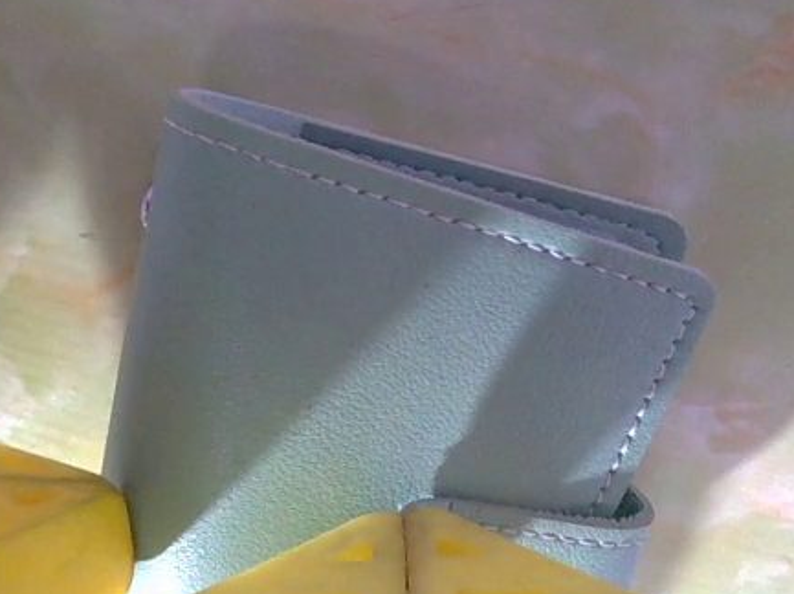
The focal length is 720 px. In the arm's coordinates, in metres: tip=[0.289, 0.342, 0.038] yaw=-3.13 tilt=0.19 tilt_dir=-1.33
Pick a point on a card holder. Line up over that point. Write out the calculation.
Card holder: at (387, 340)
Where the gripper would land: (410, 451)
Gap right in the image ≈ -0.002 m
Gap up in the image ≈ 0.027 m
Image right, in the arm's axes = (cos(yaw), sin(yaw)) = (cos(-3.13), sin(-3.13)) = (-1.000, -0.012)
Image up, in the arm's axes = (-sin(yaw), cos(yaw)) = (0.012, -1.000)
Move = gap right × image right + gap up × image up = -0.002 × (-1.000, -0.012) + 0.027 × (0.012, -1.000) = (0.002, -0.027) m
Target = tip + move = (0.289, 0.342) + (0.002, -0.027) = (0.291, 0.315) m
Length of the move = √(0.002² + (-0.027)²) = 0.027 m
Lined up before the move (within 0.02 m)? 0.027 ≥ 0.02, so no
